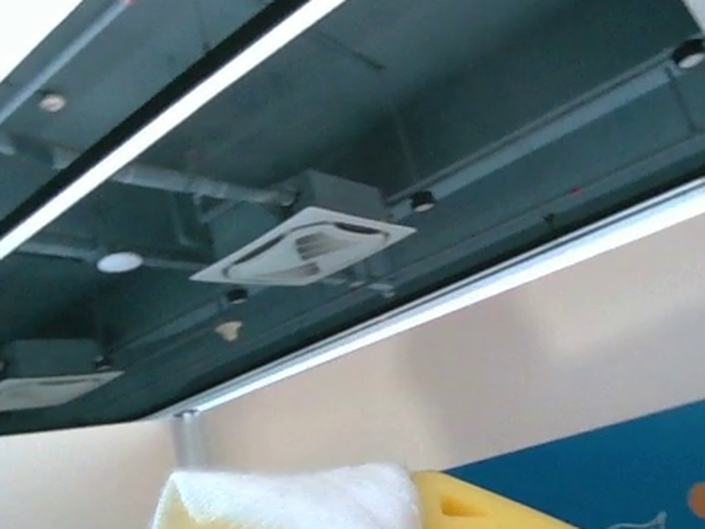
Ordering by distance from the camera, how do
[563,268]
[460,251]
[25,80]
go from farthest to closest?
[460,251] → [25,80] → [563,268]

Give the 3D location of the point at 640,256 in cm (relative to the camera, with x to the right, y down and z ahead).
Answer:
(31.8, -0.9, 75.0)

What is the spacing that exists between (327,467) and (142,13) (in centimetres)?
179.6

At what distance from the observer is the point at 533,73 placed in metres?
3.313

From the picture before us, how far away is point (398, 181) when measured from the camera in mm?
3767

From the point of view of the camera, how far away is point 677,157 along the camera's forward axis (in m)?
3.364

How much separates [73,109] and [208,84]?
2.903ft

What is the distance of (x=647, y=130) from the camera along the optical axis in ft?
11.145

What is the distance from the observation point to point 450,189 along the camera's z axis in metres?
3.746

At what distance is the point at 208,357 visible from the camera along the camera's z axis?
5.140 m

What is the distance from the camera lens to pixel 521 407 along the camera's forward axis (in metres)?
0.819

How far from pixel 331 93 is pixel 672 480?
2.797 meters

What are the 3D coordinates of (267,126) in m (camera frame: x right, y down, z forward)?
(-0.410, -0.668, 3.414)

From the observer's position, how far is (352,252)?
403.1 cm

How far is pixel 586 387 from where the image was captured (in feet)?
2.535

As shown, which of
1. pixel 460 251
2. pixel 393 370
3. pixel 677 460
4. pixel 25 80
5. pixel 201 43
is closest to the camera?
pixel 677 460

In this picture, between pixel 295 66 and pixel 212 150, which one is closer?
pixel 295 66

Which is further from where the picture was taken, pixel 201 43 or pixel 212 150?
pixel 212 150

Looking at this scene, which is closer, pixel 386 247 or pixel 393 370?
pixel 393 370

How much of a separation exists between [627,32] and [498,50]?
23.14 inches

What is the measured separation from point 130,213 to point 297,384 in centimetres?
304.3

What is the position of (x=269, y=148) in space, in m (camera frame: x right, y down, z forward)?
(-0.420, -0.592, 3.580)

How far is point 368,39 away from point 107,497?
2379mm
